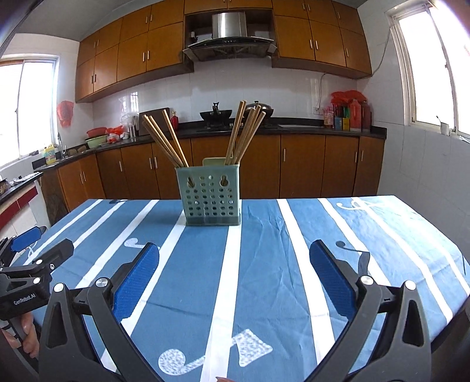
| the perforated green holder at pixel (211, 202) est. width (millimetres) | 130 |
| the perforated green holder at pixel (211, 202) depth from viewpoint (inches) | 15.8 |
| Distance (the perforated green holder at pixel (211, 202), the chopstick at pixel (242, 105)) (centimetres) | 21.6 |
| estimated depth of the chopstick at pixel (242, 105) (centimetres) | 29.0 |
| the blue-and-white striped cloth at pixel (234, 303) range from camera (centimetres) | 22.7 |
